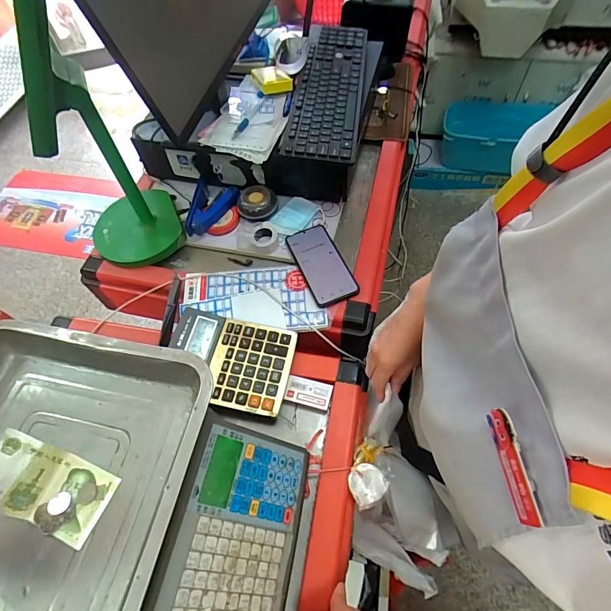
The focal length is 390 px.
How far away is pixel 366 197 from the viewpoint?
78.8 cm

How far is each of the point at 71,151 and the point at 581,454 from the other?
237.6 centimetres

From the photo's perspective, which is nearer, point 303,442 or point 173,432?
point 173,432

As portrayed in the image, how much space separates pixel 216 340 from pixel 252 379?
3.49 inches

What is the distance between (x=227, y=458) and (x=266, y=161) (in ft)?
1.61

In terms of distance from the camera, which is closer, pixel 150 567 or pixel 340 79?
pixel 150 567

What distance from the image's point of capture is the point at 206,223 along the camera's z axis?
715 millimetres

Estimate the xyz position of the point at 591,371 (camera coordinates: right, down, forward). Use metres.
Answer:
(0.159, 0.036, 0.215)

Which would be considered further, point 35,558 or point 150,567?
point 35,558

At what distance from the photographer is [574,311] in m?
0.23

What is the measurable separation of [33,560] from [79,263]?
169.8 centimetres

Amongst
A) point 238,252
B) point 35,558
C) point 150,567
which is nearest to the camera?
point 150,567

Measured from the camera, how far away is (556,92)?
1.47m

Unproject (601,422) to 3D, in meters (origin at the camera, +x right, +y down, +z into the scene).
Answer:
(0.161, 0.064, 0.211)

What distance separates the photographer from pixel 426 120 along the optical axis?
158.5cm

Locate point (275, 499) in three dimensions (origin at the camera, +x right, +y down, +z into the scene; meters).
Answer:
(-0.035, 0.226, 0.451)

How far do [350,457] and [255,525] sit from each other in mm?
153

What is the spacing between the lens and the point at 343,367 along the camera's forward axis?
0.58 meters

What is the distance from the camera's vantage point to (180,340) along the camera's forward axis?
0.59 metres

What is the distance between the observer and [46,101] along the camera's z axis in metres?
0.47

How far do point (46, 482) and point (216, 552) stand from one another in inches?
7.03

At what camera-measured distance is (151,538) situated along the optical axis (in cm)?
31.4

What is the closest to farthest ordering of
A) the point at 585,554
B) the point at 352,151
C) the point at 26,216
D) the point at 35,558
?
the point at 585,554
the point at 35,558
the point at 352,151
the point at 26,216
